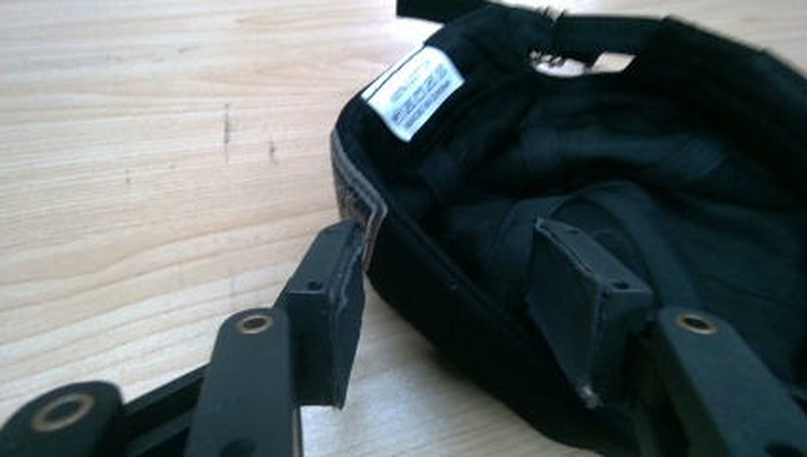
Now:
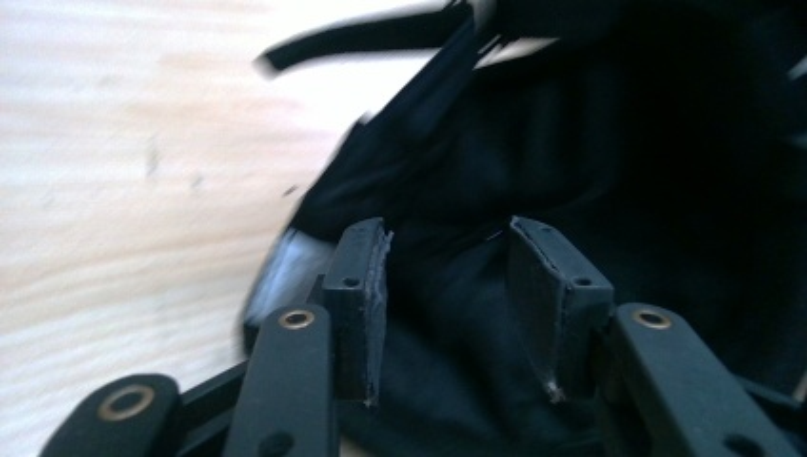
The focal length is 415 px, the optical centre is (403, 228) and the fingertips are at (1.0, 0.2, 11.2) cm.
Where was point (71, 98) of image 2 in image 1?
[151, 69]
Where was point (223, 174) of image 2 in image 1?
[300, 139]
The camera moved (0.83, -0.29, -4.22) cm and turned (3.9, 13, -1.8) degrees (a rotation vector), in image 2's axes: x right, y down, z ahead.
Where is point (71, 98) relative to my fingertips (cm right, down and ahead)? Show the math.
In image 1: (151, 69)
Lens distortion: small
With the camera's turn undone = (151, 69) rotated by (-3.9, -13, 1.8) degrees = (15, 64)
Disparity in x = 15 - 71 = -56 px
Pixels from centre = 15 - 403 = -388 px
Depth = (focal length * move right - pixels from centre * move ahead) / disparity = (415 * 0.83 - (-388) * (-4.22)) / (-56) = (344.45 - 1637.36) / (-56) = -1292.91 / (-56) = 23.1 cm
Right of the camera: about -18.7 cm
Down from the camera: about -7.4 cm
Offset = (right, down, depth) - fingertips = (-18.7, -7.4, 23.1) - (1.0, 0.2, 11.2) = (-19.7, -7.6, 11.9) cm
Between the fingers? no
